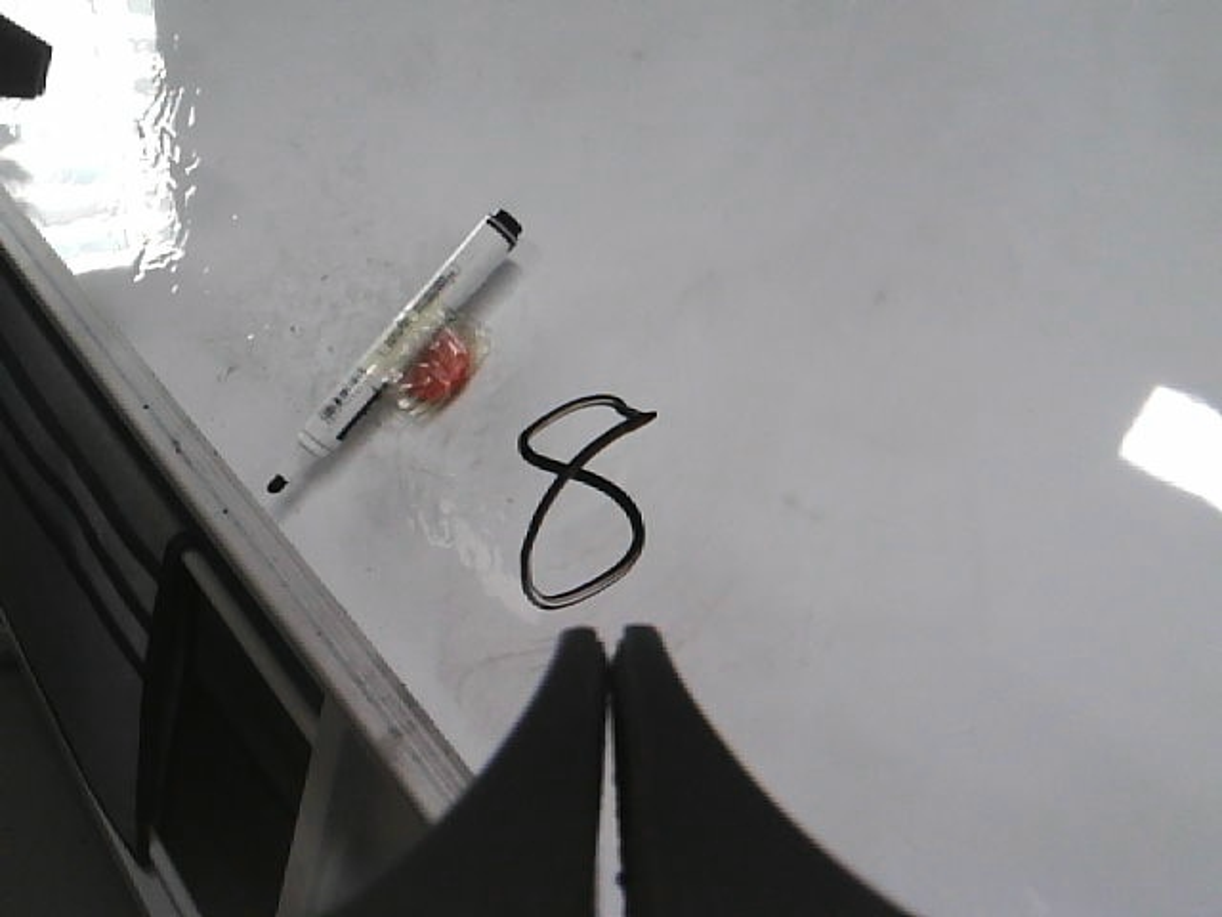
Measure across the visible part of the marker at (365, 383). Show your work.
Actual size ≈ 14.6 cm
Edge pixels: (271, 492), (512, 216)
Size in pixels = sqrt((512 - 271)^2 + (492 - 216)^2) = 366 px
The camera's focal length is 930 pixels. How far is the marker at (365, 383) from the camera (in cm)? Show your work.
Depth = focal length * actual size / size in pixels = 930 * 14.6 / 366 = 37.1 cm
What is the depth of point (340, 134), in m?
0.45
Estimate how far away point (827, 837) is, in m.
0.26
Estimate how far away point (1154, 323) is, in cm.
28.2
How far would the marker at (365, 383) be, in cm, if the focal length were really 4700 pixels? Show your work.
Depth = focal length * actual size / size in pixels = 4700 * 14.6 / 366 = 187.5 cm
